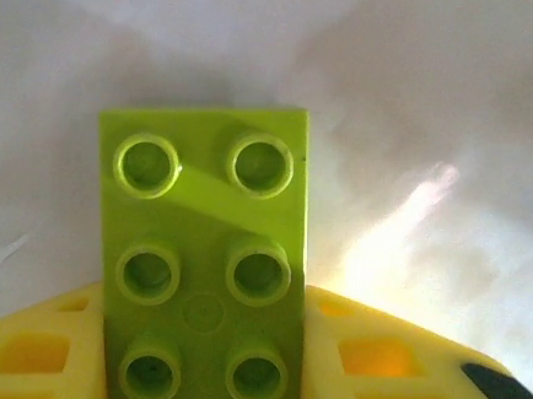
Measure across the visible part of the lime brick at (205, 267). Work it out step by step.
Real span ~ 3.1 cm
Edge pixels: (103, 267), (302, 267)
Span in pixels = 302 - 103 = 199 px
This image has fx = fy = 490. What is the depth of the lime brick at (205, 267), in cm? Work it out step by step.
Distance = focal length * real span / span in pixels = 490 * 3.1 / 199 = 7.6 cm
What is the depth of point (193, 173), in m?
0.073
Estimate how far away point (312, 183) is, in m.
0.095
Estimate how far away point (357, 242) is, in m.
0.096
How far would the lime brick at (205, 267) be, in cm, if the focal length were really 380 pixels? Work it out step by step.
Distance = focal length * real span / span in pixels = 380 * 3.1 / 199 = 5.9 cm
